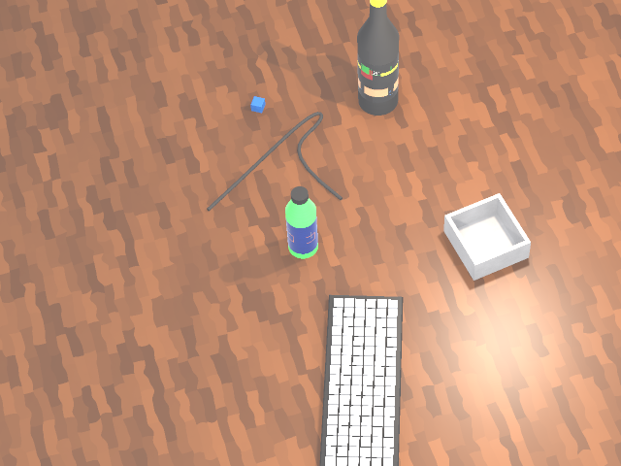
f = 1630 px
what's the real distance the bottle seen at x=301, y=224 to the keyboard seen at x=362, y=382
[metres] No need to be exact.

Around 0.3m

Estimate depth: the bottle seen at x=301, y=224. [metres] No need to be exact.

Around 2.8m

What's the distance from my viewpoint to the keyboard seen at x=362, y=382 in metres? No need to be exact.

Around 2.8m

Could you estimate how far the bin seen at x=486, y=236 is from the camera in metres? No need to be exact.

Around 2.9m

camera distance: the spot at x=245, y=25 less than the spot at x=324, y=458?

No

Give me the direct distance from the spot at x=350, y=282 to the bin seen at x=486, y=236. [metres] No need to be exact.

Around 0.3m

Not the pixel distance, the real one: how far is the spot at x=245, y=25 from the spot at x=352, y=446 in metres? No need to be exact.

Around 0.9m

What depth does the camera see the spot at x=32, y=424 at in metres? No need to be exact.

Around 2.8m

